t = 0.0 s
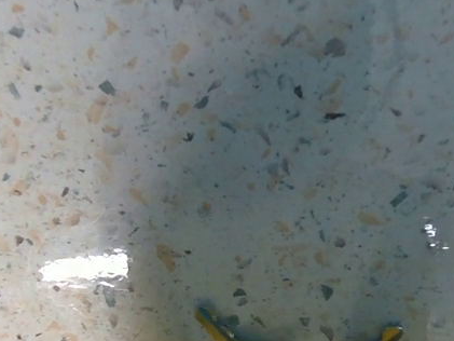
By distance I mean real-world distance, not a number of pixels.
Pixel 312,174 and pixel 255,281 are 2.6 centimetres apart.
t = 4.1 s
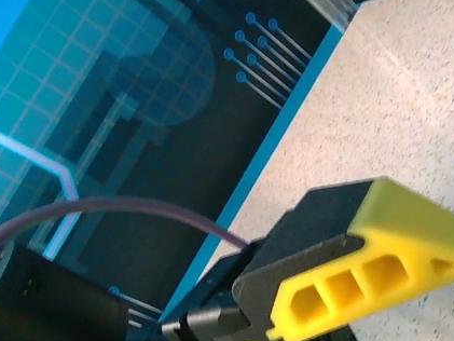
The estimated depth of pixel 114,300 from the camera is 19.4 centimetres.
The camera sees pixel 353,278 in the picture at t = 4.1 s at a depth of 11.5 centimetres.
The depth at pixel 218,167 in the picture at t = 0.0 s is 8.1 centimetres.
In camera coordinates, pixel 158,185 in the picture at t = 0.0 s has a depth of 8.3 centimetres.
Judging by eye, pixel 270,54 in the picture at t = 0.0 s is 7.4 centimetres from the camera.
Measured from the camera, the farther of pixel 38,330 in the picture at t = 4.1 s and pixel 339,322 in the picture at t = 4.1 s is pixel 38,330 in the picture at t = 4.1 s.
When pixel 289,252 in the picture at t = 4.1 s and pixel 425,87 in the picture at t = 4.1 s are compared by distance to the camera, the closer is pixel 289,252 in the picture at t = 4.1 s.
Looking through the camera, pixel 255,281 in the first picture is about 8.6 centimetres away.
